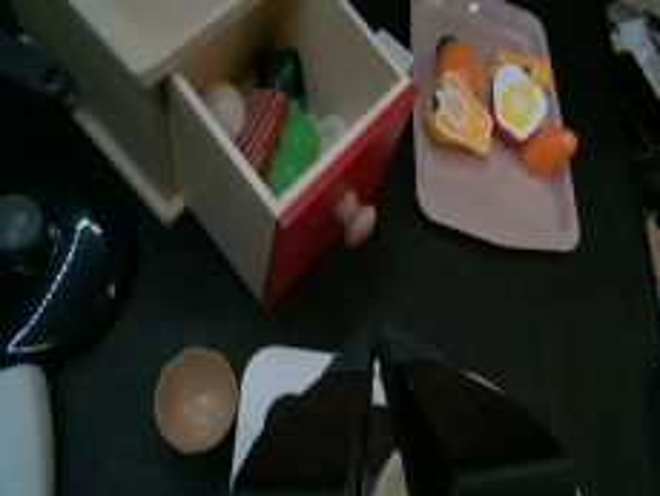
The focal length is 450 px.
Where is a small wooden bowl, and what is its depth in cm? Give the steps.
Position in the image: (196, 397)
Endpoints: (155, 390), (233, 410)
Size in the image = √((233 − 155)² + (410 − 390)²) = 81 px
Actual size ≈ 4.1 cm
Distance = focal length × actual size / size in the image = 450 × 4.1 / 81 = 22.8 cm
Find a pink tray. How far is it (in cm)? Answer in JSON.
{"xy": [497, 199], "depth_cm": 38.6}
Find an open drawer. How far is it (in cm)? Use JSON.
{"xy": [282, 133], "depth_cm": 29.8}
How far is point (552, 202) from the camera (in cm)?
40.3
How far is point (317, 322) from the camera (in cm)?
30.4
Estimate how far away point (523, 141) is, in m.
0.398
